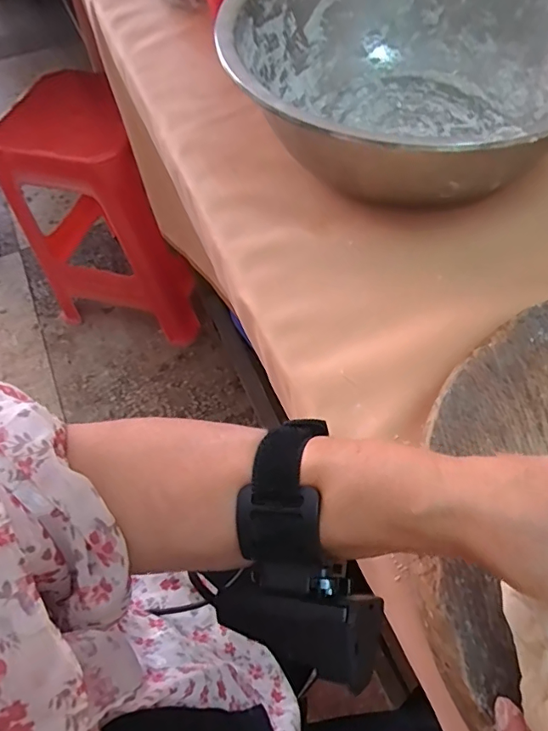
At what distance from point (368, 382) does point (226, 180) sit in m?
0.269

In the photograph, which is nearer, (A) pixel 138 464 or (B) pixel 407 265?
(A) pixel 138 464

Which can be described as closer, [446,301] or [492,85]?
[446,301]

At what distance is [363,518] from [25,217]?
1.167 metres

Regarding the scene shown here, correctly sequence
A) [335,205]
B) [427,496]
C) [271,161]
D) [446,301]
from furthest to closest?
[271,161] → [335,205] → [446,301] → [427,496]

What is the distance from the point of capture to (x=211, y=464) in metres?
0.215

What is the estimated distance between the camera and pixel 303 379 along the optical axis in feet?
1.209

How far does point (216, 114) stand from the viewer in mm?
562

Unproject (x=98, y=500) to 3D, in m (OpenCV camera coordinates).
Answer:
(-0.072, 0.057, 0.212)

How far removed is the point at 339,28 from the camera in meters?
0.566

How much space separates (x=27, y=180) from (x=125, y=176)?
0.615 ft

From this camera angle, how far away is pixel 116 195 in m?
1.062

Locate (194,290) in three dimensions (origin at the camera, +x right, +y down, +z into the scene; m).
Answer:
(-0.184, -0.176, 1.240)

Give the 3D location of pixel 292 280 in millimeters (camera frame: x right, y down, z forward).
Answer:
(18, -71, 428)

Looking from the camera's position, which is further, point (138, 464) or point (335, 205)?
point (335, 205)

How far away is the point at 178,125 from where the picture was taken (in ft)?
1.833

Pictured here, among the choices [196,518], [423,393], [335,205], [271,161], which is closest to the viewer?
[196,518]

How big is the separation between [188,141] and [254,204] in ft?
0.406

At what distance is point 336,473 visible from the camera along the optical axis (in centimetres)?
19.6

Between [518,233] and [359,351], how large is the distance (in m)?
0.187

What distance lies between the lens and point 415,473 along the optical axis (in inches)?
7.18

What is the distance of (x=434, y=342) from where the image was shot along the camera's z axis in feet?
1.213

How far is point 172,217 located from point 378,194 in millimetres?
533
